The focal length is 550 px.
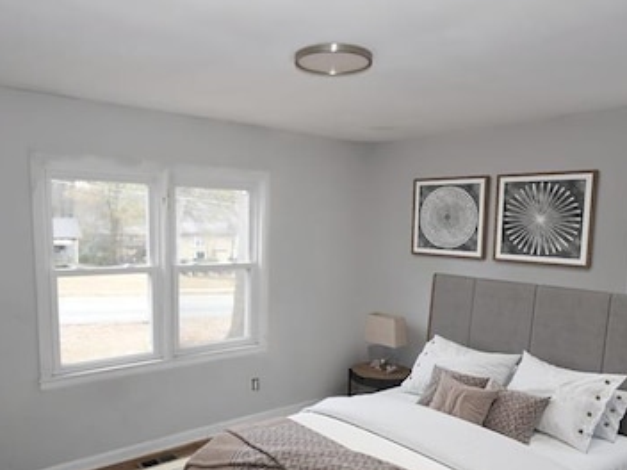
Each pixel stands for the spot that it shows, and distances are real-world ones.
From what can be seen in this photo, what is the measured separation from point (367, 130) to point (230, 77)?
5.67ft

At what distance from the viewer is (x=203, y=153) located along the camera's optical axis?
4.01m

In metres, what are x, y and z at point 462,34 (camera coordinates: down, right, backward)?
(-0.77, 0.57, -2.27)

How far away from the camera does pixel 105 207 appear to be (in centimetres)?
362

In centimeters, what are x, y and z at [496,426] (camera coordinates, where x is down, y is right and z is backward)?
(110, 104, -312)

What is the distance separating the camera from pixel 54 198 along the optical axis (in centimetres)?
338

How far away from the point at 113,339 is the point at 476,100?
2775mm

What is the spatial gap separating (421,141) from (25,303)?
324 cm

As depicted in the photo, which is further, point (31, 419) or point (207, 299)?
point (207, 299)

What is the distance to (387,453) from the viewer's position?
110 inches

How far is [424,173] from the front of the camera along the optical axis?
466 cm

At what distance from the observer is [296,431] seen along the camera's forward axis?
2977 mm

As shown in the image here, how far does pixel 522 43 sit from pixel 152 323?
2.85 metres

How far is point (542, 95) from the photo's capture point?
10.6ft

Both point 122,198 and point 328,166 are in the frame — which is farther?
point 328,166

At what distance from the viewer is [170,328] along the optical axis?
388cm

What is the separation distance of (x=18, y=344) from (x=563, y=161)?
12.1 ft

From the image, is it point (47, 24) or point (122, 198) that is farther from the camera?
point (122, 198)

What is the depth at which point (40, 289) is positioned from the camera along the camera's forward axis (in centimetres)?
327

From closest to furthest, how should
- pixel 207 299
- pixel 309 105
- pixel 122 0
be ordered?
pixel 122 0 < pixel 309 105 < pixel 207 299

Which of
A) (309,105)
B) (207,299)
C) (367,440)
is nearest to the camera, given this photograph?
(367,440)

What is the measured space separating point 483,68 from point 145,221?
2.35 metres

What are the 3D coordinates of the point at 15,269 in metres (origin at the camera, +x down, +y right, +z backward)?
(0.21, -1.78, -3.17)
